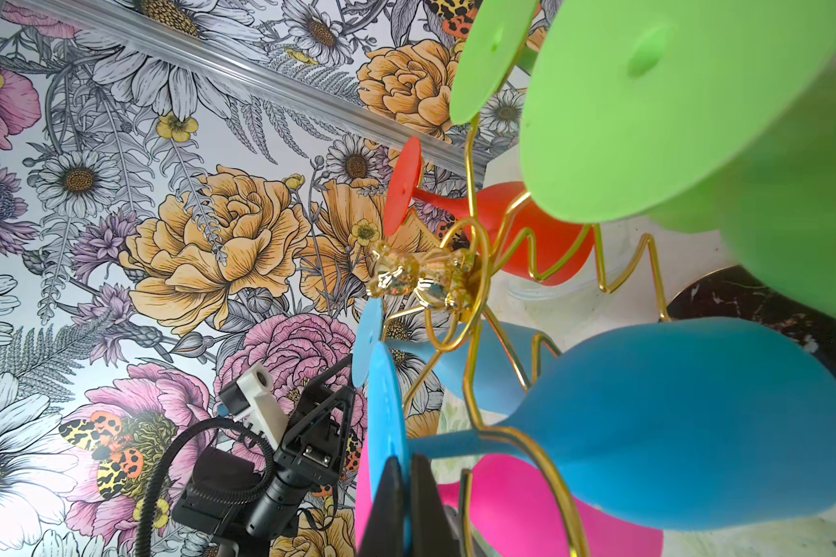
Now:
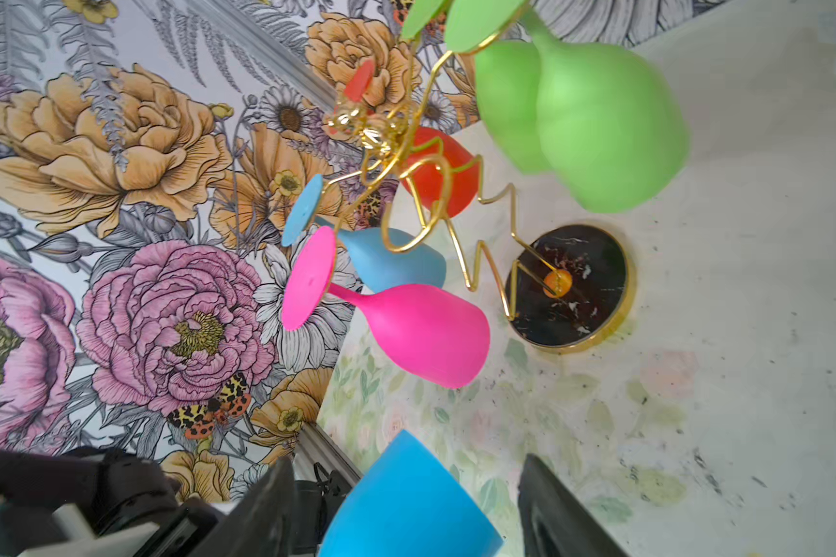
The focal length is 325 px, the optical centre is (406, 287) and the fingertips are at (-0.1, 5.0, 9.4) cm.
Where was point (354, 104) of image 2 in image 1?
[397, 256]
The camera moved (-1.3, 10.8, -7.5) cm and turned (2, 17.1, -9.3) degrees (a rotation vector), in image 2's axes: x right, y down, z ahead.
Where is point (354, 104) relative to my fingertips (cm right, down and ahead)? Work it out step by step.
Same point in image 1: (397, 256)
Lens distortion: small
Corrected for the turn = (397, 256) rotated by (-2, -17.1, 9.3) degrees = (301, 257)
Shift in y = 257 - 104 = 153 px
Pixels from centre = 257 - 287 = -30 px
Depth = (focal length × move down - pixels from centre × move ahead) / shift = (325 × 10.8 - (-30) × (-7.5)) / 153 = (3510 - 225) / 153 = 3285 / 153 = 21.5 cm
Right of the camera ≈ -3.4 cm
Down from the camera ≈ -11.4 cm
From the fingertips = (right, down, depth) - fingertips = (-3.4, -11.4, 21.5) - (-0.1, 5.0, 9.4) = (-3.3, -16.4, 12.1) cm
If I closed now, would that point be between the fingertips? no
